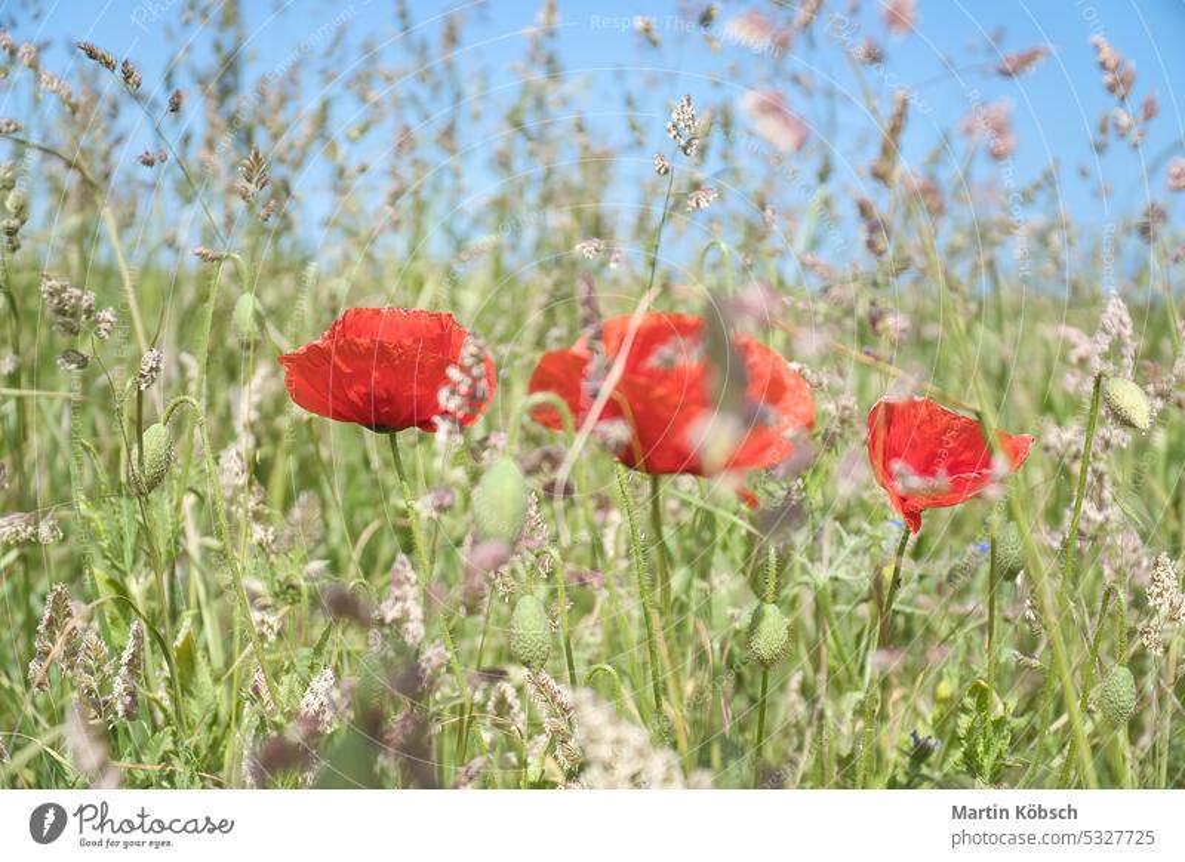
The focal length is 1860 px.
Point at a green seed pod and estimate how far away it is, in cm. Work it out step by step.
Pixel: (501, 501)
Edge pixels: (499, 538), (505, 456)
Size in pixels = √((505 - 499)² + (538 - 456)²) = 82 px
True size ≈ 1.9 cm
Depth = focal length × true size / size in pixels = 1860 × 1.9 / 82 = 43.1 cm
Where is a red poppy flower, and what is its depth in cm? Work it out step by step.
Pixel: (677, 396)
Edge pixels: (535, 372), (813, 419)
Size in pixels = √((813 - 535)² + (419 - 372)²) = 282 px
True size ≈ 7.3 cm
Depth = focal length × true size / size in pixels = 1860 × 7.3 / 282 = 48.1 cm
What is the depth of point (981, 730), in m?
0.476
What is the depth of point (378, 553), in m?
0.614
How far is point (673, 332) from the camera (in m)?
0.483
